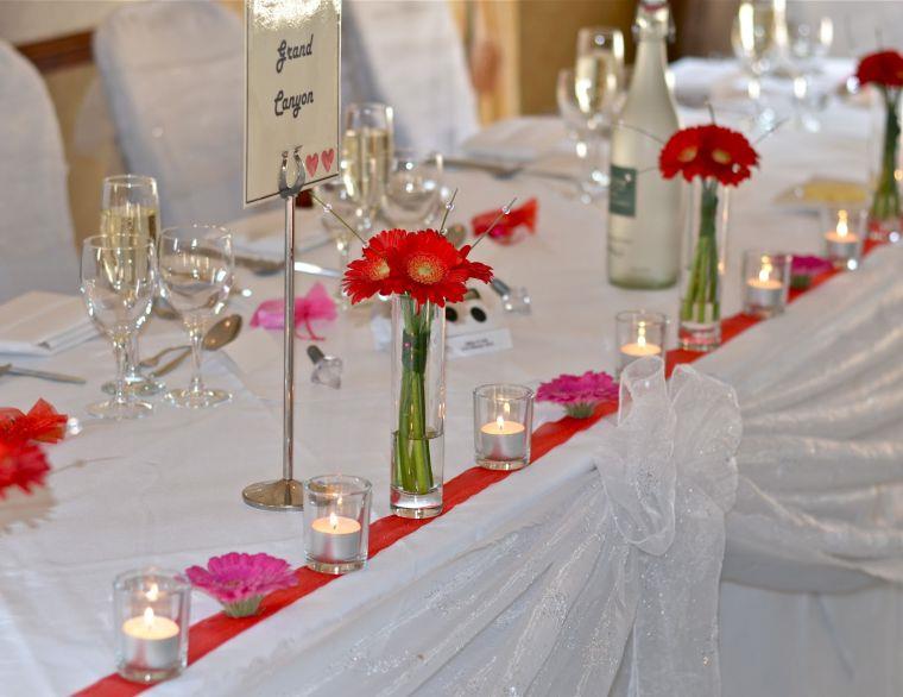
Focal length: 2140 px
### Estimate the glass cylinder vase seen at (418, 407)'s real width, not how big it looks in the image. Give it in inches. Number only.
1.5

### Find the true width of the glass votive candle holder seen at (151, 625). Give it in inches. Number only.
1.9

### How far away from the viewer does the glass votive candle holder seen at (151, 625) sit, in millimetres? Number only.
1402

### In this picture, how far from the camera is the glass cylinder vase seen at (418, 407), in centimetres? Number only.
161.6

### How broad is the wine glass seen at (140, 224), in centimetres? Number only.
4.9

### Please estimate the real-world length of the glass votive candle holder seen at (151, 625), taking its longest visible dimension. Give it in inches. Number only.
3.0

